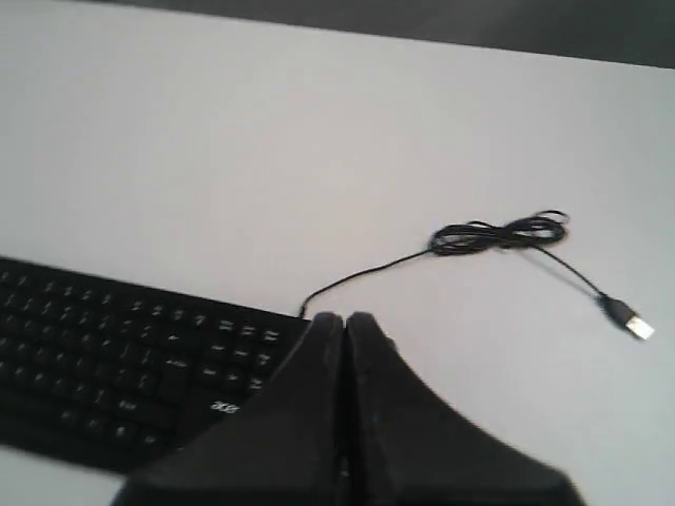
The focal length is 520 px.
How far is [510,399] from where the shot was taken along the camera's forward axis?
0.39 m

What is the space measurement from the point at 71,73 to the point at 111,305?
348mm

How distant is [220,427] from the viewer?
6.9 cm

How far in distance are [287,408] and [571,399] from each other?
373mm

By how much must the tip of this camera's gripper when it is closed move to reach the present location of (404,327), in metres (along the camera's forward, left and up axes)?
(0.308, -0.054, -0.045)

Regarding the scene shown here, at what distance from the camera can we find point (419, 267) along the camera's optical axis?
0.46m

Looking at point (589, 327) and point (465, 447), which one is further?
point (589, 327)

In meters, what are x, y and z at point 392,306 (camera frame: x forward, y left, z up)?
(0.438, -0.047, -0.063)

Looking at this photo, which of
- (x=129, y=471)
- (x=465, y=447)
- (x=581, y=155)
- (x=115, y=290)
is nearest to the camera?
(x=465, y=447)

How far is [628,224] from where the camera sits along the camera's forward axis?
454mm

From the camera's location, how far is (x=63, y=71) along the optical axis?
0.64m

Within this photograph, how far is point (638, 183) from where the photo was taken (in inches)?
18.65

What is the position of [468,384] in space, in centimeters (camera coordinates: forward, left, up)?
(40.0, -10.1, -11.7)

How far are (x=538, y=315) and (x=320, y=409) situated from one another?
1.268 feet

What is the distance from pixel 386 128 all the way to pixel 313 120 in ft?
0.26

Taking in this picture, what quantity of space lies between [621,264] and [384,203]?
8.14 inches

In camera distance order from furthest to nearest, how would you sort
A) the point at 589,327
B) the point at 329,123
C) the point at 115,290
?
the point at 329,123 → the point at 115,290 → the point at 589,327

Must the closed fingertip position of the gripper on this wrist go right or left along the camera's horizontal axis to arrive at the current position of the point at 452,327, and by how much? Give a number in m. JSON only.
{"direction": "right", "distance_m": 0.093}

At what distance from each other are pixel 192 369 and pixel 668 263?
39.4cm

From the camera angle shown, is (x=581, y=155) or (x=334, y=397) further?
(x=581, y=155)

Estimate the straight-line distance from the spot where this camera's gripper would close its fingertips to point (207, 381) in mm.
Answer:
307

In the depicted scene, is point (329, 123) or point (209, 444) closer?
point (209, 444)

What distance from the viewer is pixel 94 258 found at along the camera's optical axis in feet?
1.62

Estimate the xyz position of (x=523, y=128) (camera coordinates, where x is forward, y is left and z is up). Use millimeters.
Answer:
(522, -187, 104)

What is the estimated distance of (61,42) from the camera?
0.67 m

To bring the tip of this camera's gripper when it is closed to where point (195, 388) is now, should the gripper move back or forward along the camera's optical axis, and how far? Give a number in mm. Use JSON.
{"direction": "forward", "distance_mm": 277}

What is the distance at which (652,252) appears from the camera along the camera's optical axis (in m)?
0.44
